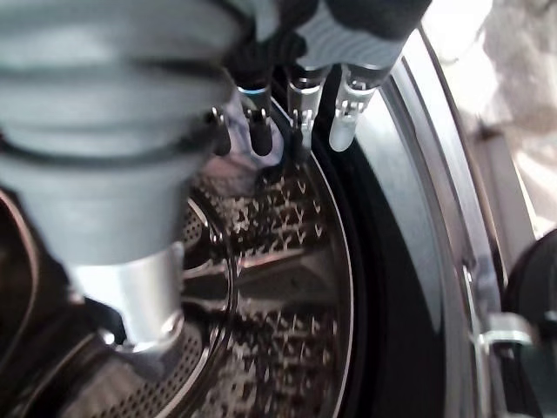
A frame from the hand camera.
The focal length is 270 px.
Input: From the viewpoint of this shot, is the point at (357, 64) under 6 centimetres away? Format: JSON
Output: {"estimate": false}
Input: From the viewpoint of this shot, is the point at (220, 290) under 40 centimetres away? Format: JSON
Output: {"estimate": false}
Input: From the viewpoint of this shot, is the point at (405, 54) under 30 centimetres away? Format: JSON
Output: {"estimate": true}
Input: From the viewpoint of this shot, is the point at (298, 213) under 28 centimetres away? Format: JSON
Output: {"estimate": false}
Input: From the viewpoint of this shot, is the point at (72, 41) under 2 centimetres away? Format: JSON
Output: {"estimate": false}
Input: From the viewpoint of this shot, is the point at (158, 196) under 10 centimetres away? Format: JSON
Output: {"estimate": true}
